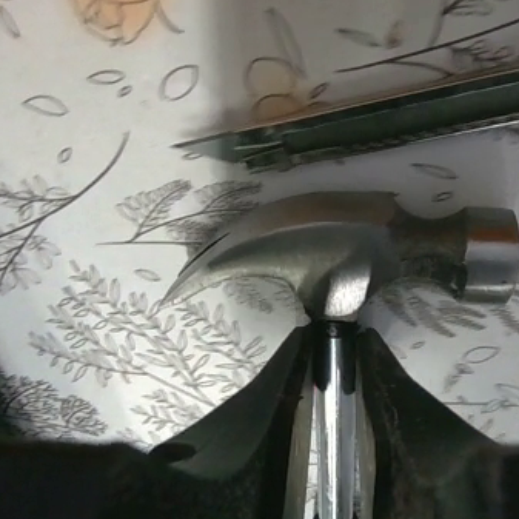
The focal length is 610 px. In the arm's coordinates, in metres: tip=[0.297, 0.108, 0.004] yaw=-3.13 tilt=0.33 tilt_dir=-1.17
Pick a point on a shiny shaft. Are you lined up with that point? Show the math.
Shiny shaft: at (334, 367)
Spot straight below the gripper: (335, 341)
Error right in the image ≈ 0.002 m
Error up in the image ≈ 0.002 m
Image right, in the arm's axes = (cos(yaw), sin(yaw)) = (cos(-3.13), sin(-3.13)) = (-1.000, -0.012)
Image up, in the arm's axes = (-sin(yaw), cos(yaw)) = (0.012, -1.000)
Move = error right × image right + error up × image up = 0.002 × (-1.000, -0.012) + 0.002 × (0.012, -1.000) = (-0.002, -0.002) m
Goal = tip + move = (0.297, 0.108) + (-0.002, -0.002) = (0.295, 0.106) m
Length of the move = √((-0.002)² + (-0.002)²) = 0.003 m
Lined up (within 0.02 m)? 0.003 < 0.02, so yes
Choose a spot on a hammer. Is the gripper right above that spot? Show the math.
Hammer: at (338, 247)
Spot straight below the gripper: (335, 341)
Error right in the image ≈ 0.002 m
Error up in the image ≈ 0.032 m
Image right, in the arm's axes = (cos(yaw), sin(yaw)) = (cos(-3.13), sin(-3.13)) = (-1.000, -0.012)
Image up, in the arm's axes = (-sin(yaw), cos(yaw)) = (0.012, -1.000)
Move = error right × image right + error up × image up = 0.002 × (-1.000, -0.012) + 0.032 × (0.012, -1.000) = (-0.002, -0.032) m
Goal = tip + move = (0.297, 0.108) + (-0.002, -0.032) = (0.295, 0.076) m
Length of the move = √((-0.002)² + (-0.032)²) = 0.032 m
Lined up (within 0.02 m)? 0.032 ≥ 0.02, so no
